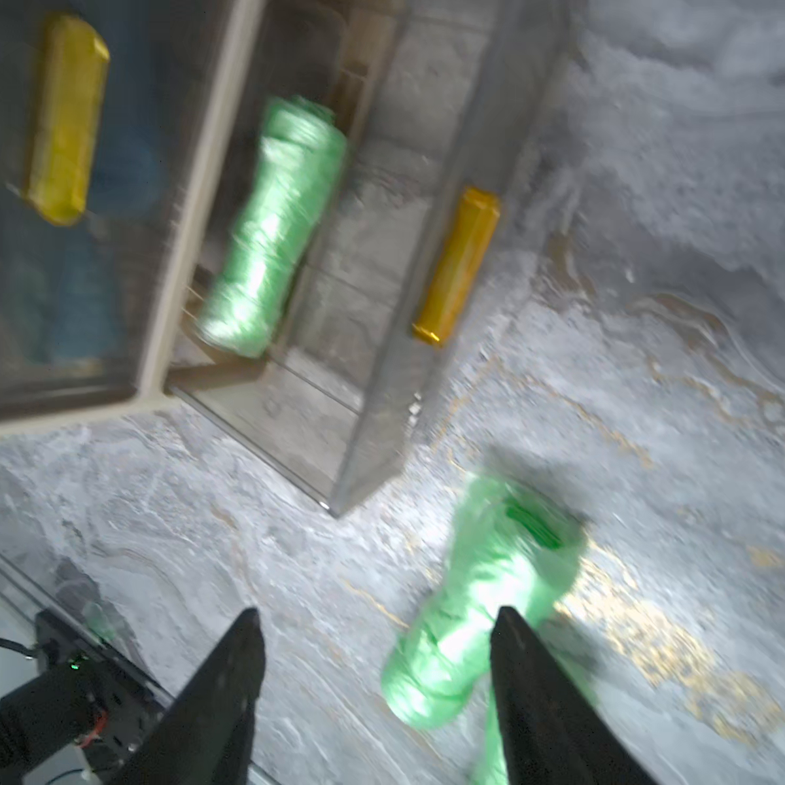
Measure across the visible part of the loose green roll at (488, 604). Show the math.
Physical span ≈ 11.2 cm
Edges: (433, 728), (538, 492)
Span in the image = √((538 − 433)² + (728 − 492)²) = 258 px
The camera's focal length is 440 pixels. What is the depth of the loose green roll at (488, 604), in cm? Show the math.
Depth = focal length × physical span ÷ span in the image = 440 × 11.2 ÷ 258 = 19.1 cm
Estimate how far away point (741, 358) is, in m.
0.154
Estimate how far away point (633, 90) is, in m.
0.162
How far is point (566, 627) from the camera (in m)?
0.195
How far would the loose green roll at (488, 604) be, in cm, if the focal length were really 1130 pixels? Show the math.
Depth = focal length × physical span ÷ span in the image = 1130 × 11.2 ÷ 258 = 49.1 cm
